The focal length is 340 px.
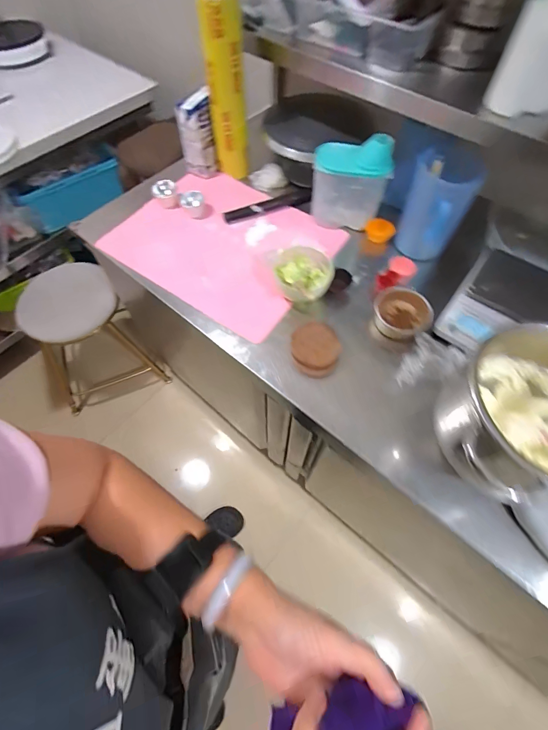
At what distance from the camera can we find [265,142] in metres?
0.922

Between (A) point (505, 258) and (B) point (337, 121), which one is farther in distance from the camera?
(B) point (337, 121)

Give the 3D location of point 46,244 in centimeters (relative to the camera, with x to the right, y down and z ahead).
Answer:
(-99.4, -53.0, 148.3)

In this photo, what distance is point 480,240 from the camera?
2.753 feet

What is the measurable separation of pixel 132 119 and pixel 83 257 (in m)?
0.613

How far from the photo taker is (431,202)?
2.313 ft

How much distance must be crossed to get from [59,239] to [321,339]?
139.7 centimetres

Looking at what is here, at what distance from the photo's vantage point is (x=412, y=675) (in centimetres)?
145.8

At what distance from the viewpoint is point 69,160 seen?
4.338 ft

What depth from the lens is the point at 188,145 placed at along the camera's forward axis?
2.983 feet

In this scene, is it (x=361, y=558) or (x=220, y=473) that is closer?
(x=361, y=558)

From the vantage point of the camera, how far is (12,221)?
49.32 inches

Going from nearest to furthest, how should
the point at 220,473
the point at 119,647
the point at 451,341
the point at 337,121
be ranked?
the point at 119,647
the point at 451,341
the point at 337,121
the point at 220,473

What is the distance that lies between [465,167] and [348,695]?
2.814 ft

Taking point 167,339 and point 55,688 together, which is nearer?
point 55,688

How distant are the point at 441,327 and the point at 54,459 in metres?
0.687

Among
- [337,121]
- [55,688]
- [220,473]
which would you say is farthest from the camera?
[220,473]

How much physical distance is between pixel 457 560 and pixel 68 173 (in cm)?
191.3

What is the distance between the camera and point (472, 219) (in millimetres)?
801

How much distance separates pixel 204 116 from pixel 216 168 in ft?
0.439

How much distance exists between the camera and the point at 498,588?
33.07 inches

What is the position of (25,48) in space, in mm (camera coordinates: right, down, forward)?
(-1072, -1371, 1430)

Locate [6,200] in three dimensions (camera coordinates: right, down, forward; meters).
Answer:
(-0.950, -0.585, 1.195)
